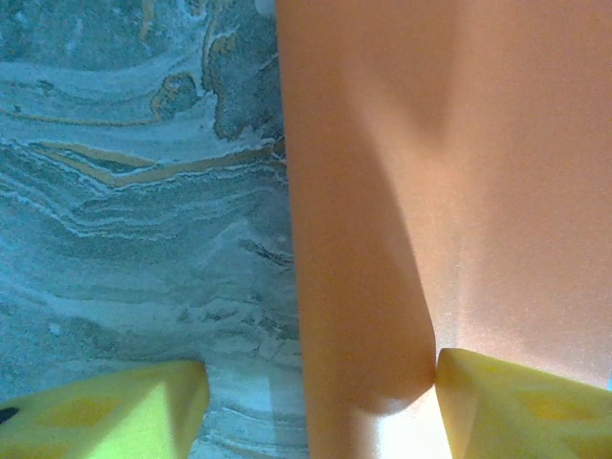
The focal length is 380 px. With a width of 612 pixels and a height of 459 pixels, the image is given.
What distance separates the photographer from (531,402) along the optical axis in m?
0.069

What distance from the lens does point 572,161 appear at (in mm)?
82

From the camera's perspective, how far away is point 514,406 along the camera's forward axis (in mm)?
64

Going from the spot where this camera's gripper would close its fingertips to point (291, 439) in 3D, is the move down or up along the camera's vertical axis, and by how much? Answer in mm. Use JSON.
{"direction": "down", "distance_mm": 21}

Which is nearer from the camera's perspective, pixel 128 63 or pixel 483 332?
pixel 128 63

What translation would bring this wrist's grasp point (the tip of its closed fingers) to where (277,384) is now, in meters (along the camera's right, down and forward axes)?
(-0.010, 0.004, 0.001)

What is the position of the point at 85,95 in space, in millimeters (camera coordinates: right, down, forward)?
(-41, -25, 68)

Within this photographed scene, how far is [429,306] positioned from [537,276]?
1.10 inches

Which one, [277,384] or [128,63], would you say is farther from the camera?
[277,384]

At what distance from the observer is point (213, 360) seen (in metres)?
0.089

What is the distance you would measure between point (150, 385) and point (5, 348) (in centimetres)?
3.8

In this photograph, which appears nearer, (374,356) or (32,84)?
(32,84)

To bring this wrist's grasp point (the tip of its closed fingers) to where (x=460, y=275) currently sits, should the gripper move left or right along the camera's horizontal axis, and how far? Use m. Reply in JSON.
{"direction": "right", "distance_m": 0.033}

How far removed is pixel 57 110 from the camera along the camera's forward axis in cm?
6.8

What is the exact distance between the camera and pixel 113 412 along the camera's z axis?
0.209 ft

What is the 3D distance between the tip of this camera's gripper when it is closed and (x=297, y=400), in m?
0.010

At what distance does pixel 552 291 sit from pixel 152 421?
0.094 m

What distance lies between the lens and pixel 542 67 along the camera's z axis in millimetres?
75

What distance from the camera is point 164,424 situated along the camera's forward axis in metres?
0.074

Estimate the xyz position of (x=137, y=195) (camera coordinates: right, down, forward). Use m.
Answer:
(-0.035, -0.007, 0.075)

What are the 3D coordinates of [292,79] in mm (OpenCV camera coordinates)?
(-3, -28, 70)

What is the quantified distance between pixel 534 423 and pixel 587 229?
52 millimetres

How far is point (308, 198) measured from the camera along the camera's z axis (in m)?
0.076

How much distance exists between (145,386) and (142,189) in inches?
1.51

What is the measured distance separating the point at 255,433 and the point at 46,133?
84 mm
